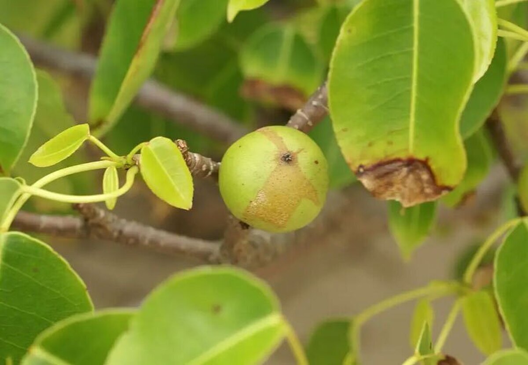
[request] Would a 5 centimeters slot accommodate the green fruit at (274, 179) widthwise? Reply YES or NO.
[reply] YES
[request] Give the 3D distance separating the pale green leaf underside at (166, 172) and the leaf petiole at (84, 198). In cm, please. No need to be exact.
[reply] 3 centimeters
[request] Along its longest axis, how long is the pale green leaf underside at (166, 172)? In cm, please. No need to be exact.
[reply] 2 centimeters
[request] depth from camera for the green fruit at (274, 179)
In cm, please. No need to be exact.
[reply] 29 centimeters
